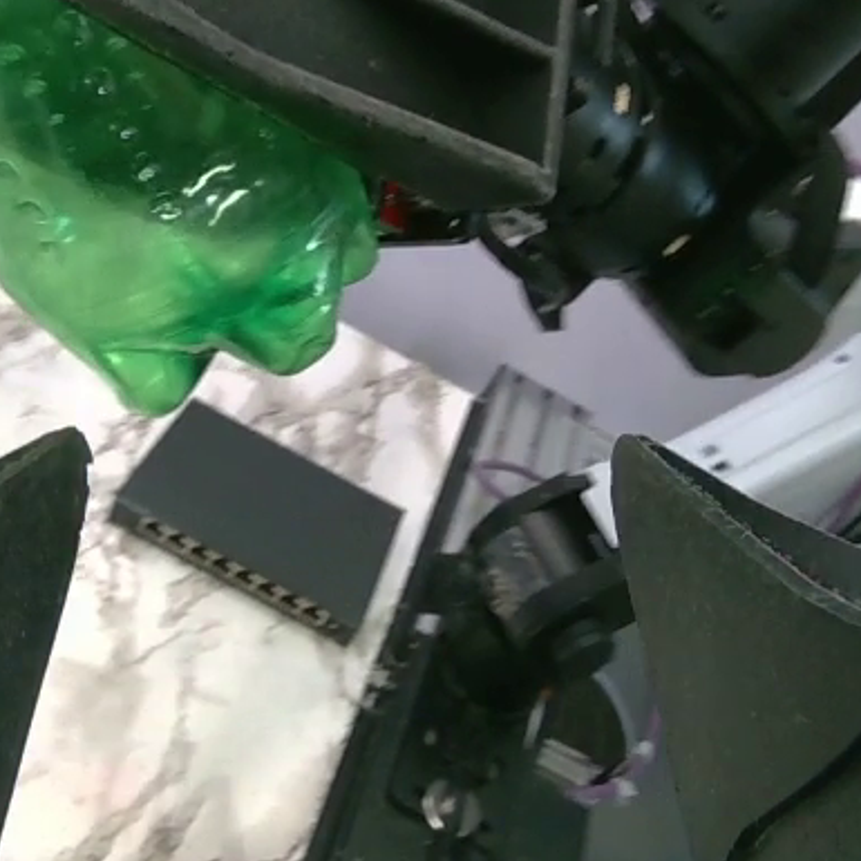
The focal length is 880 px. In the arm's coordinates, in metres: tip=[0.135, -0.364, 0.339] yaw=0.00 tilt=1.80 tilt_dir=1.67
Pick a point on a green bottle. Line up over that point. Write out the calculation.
Green bottle: at (168, 226)
Going straight down, the gripper lands: below the image
Offset right in the image: about -0.039 m
Offset up in the image: about 0.000 m
Image right, in the arm's axes = (cos(yaw), sin(yaw)) = (cos(0.00), sin(0.00)) = (1.000, 0.000)
Image up, in the arm's axes = (-sin(yaw), cos(yaw)) = (0.000, 1.000)
Move = offset right * image right + offset up * image up = -0.039 * (1.000, 0.000) + 0.000 * (0.000, 1.000) = (-0.039, 0.000) m
New position = tip + move = (0.135, -0.364) + (-0.039, 0.000) = (0.096, -0.364) m
Length of the move = sqrt((-0.039)^2 + 0.000^2) = 0.039 m
Lined up before moving (within 0.02 m)? 0.039 >= 0.02, so no
